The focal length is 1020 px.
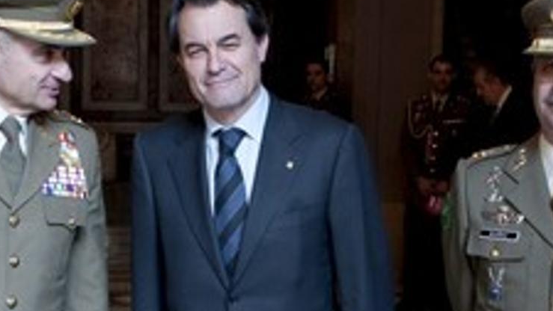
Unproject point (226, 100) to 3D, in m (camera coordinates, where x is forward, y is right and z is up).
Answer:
(1.90, -0.09, 0.10)

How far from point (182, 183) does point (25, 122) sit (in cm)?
36

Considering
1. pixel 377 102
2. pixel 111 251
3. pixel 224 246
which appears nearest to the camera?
pixel 224 246

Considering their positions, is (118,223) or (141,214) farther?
(118,223)

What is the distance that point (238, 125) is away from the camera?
78.7 inches

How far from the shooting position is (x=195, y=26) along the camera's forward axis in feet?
6.23

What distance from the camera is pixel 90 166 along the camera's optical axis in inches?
86.1

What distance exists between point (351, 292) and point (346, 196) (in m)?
0.19

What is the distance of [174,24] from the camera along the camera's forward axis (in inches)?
77.3

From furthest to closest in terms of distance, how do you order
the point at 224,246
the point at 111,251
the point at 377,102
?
the point at 111,251
the point at 377,102
the point at 224,246

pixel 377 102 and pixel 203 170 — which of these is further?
pixel 377 102

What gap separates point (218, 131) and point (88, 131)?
362mm

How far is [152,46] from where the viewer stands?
12.9 metres

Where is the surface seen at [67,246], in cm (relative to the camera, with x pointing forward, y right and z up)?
(210, -43, -19)

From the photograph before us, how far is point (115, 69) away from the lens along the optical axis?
41.8ft

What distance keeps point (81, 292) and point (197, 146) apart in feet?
1.35

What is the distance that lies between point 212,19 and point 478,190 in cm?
72

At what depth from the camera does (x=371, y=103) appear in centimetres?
676

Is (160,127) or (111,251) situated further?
(111,251)

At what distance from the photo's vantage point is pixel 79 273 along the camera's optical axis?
7.02 feet

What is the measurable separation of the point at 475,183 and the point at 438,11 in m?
4.74

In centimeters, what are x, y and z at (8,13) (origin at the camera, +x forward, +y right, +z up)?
(199, -53, 28)

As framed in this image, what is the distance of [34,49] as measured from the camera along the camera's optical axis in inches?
78.6
